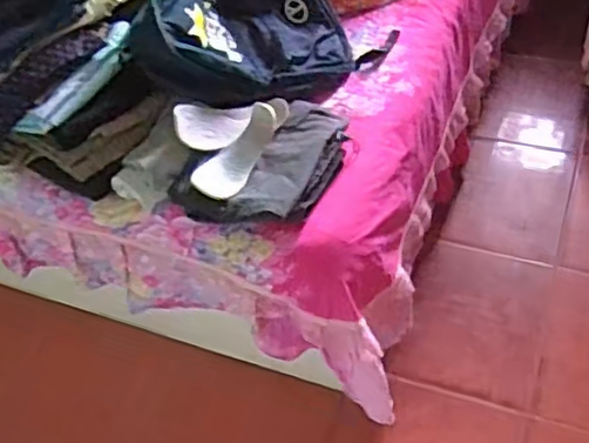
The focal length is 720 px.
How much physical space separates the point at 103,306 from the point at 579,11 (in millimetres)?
1851

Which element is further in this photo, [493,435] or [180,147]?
[493,435]

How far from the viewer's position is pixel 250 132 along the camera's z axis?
132.1 cm

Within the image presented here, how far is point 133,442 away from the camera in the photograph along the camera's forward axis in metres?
1.712

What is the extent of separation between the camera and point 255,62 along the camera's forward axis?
4.597ft

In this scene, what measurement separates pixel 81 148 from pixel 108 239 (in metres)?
0.180

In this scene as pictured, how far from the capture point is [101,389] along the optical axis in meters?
1.730

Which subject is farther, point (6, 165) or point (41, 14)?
point (6, 165)

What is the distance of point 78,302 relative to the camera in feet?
5.402

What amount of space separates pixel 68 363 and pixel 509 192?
1160 millimetres

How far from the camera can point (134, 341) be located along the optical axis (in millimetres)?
1743

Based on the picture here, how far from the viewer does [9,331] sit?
5.768 ft

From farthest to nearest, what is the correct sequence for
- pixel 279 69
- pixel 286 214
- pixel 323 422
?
pixel 323 422 → pixel 279 69 → pixel 286 214

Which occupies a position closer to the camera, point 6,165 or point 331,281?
point 331,281

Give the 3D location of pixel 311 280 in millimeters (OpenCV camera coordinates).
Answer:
(31, 98, 1233)

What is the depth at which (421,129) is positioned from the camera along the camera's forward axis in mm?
1489

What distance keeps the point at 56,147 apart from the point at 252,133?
350 mm

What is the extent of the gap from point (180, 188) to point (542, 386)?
2.813 ft

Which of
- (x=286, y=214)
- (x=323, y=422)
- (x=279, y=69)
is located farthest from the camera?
(x=323, y=422)

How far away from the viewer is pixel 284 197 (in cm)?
120.7

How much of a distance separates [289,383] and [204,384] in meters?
0.214

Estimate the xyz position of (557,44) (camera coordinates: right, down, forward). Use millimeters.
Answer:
(945, -634, 2490)

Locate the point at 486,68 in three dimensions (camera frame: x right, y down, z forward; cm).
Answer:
(53.3, -42.4, 194.9)
